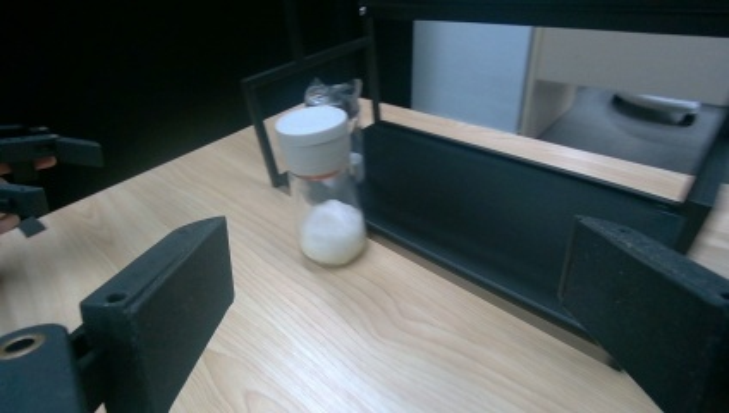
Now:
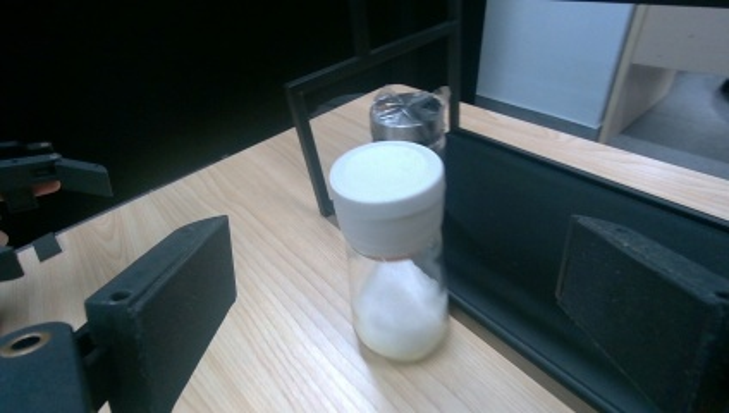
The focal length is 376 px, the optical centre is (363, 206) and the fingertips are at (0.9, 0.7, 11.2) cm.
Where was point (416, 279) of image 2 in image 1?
[342, 209]
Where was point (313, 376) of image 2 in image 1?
[271, 282]
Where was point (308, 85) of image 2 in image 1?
[259, 80]
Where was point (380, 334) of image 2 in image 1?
[317, 245]
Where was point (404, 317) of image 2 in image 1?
[334, 232]
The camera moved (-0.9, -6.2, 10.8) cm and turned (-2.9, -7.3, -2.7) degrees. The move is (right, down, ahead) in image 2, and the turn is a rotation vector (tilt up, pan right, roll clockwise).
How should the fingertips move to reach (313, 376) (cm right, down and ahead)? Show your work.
Match in image 1: (271, 282)
Lens distortion: small
With the camera's turn undone = (271, 282) rotated by (2.9, 7.3, 2.7) degrees = (318, 258)
Disparity in y = 258 - 376 = -118 px
Pixels from centre = 258 - 206 = 52 px
Depth = (focal length × move down - pixels from centre × move ahead) / disparity = (376 × (-6.2) - 52 × 10.8) / (-118) = (-2331.2 - 561.6) / (-118) = -2892.8 / (-118) = 24.5 cm
Right of the camera = (x - centre x) × depth / focal length = (313 - 363) × 24.5 / 376 = -3.3 cm
Down from the camera = (y - centre y) × depth / focal length = (376 - 206) × 24.5 / 376 = 11.1 cm
Offset = (right, down, depth) - fingertips = (-3.3, 11.1, 24.5) - (0.9, 0.7, 11.2) = (-4.2, 10.4, 13.3) cm
Is that point where the fingertips would close? no
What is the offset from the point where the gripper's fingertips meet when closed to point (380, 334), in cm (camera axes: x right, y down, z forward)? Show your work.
Match in image 1: (317, 245)
Lens distortion: small
With the camera's turn undone = (317, 245) rotated by (2.9, 7.3, 2.7) degrees = (364, 225)
Disparity in y = 225 - 334 = -109 px
Pixels from centre = 225 - 206 = 19 px
Depth = (focal length × move down - pixels from centre × move ahead) / disparity = (376 × (-6.2) - 19 × 10.8) / (-109) = (-2331.2 - 205.2) / (-109) = -2536.4 / (-109) = 23.3 cm
Right of the camera = (x - centre x) × depth / focal length = (380 - 363) × 23.3 / 376 = 1.1 cm
Down from the camera = (y - centre y) × depth / focal length = (334 - 206) × 23.3 / 376 = 7.9 cm
Offset = (right, down, depth) - fingertips = (1.1, 7.9, 23.3) - (0.9, 0.7, 11.2) = (0.2, 7.2, 12.1) cm
Is that point where the fingertips would close? no
